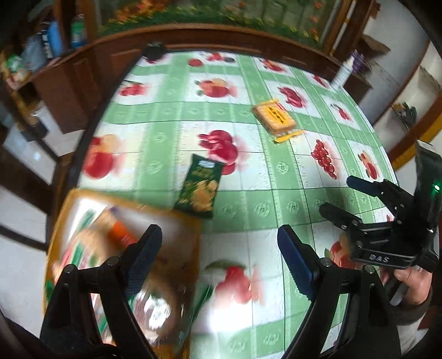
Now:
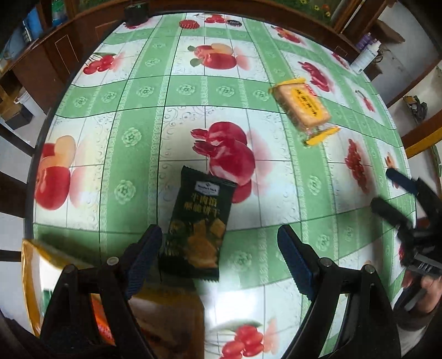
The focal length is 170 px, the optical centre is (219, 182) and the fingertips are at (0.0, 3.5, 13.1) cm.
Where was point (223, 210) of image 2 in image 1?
[216, 176]
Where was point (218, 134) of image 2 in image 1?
[215, 137]
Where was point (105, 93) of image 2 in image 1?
[140, 110]
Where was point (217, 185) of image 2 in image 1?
[213, 162]
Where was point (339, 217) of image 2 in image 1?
[306, 191]
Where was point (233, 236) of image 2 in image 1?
[222, 194]
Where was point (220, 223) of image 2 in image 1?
[214, 183]
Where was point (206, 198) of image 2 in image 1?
[205, 169]
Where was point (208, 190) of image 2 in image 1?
[207, 165]
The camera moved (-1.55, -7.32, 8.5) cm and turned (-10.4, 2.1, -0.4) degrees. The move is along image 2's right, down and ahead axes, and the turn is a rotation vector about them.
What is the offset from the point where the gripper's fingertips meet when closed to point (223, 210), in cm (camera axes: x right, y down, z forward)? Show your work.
Same point in image 1: (216, 176)
Lens distortion: small
With the camera's turn undone = (216, 176) rotated by (10.4, -2.1, 0.4) degrees = (210, 144)
Parallax in y = 144 - 210 = -66 px
Pixels from centre = 144 - 182 = -38 px
Depth = (focal length * move down - pixels from centre * move ahead) / parallax = (170 * (-7.32) - (-38) * 8.5) / (-66) = (-1244.4 - (-323)) / (-66) = -921.4 / (-66) = 14.0 cm
Right of the camera = (x - centre x) * depth / focal length = (223 - 219) * 14.0 / 170 = 0.3 cm
Down from the camera = (y - centre y) * depth / focal length = (210 - 182) * 14.0 / 170 = 2.3 cm
Offset = (right, down, depth) - fingertips = (0.3, 2.3, 14.0) - (0.0, 3.5, 13.1) = (0.3, -1.2, 0.9) cm
If I closed now, would that point be between the fingertips? maybe
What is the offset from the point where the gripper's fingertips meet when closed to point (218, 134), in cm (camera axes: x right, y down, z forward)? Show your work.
Same point in image 1: (215, 137)
Lens distortion: small
With the camera's turn undone = (215, 137) rotated by (10.4, -2.1, 0.4) degrees = (209, 102)
Parallax in y = 102 - 134 = -32 px
Pixels from centre = 102 - 182 = -80 px
Depth = (focal length * move down - pixels from centre * move ahead) / parallax = (170 * (-7.32) - (-80) * 8.5) / (-32) = (-1244.4 - (-680)) / (-32) = -564.4 / (-32) = 17.6 cm
Right of the camera = (x - centre x) * depth / focal length = (218 - 219) * 17.6 / 170 = -0.1 cm
Down from the camera = (y - centre y) * depth / focal length = (134 - 182) * 17.6 / 170 = -5.0 cm
Offset = (right, down, depth) - fingertips = (-0.1, -5.0, 17.6) - (0.0, 3.5, 13.1) = (-0.1, -8.5, 4.5) cm
If I closed now, would that point be between the fingertips? no
